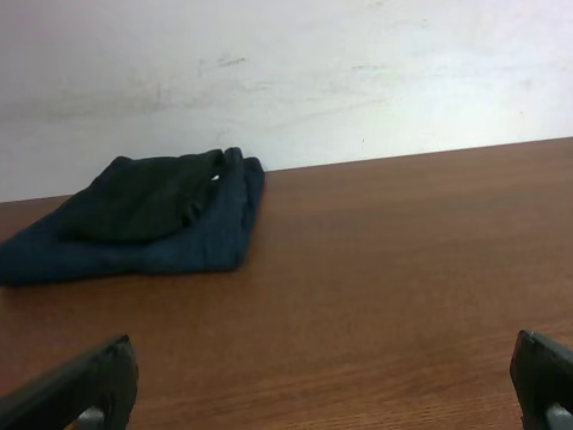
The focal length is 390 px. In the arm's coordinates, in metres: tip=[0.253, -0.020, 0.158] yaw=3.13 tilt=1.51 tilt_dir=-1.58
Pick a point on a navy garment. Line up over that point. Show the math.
Navy garment: pixel (32, 258)
Going straight down, the gripper lands: below the picture
Gap right in the picture ≈ -0.310 m
Gap up in the picture ≈ 0.251 m
Picture right, in the arm's axes = (cos(yaw), sin(yaw)) = (cos(3.13), sin(3.13)) = (-1.000, 0.012)
Picture up, in the arm's axes = (-sin(yaw), cos(yaw)) = (-0.012, -1.000)
Move = gap right · picture right + gap up · picture up = -0.310 · (-1.000, 0.012) + 0.251 · (-0.012, -1.000) = (0.307, -0.255) m
Goal = tip + move = (0.253, -0.020) + (0.307, -0.255) = (0.560, -0.275) m
Length of the move = √(0.307² + (-0.255)²) = 0.399 m
Lined up before moving (within 0.02 m)? 0.399 ≥ 0.02, so no
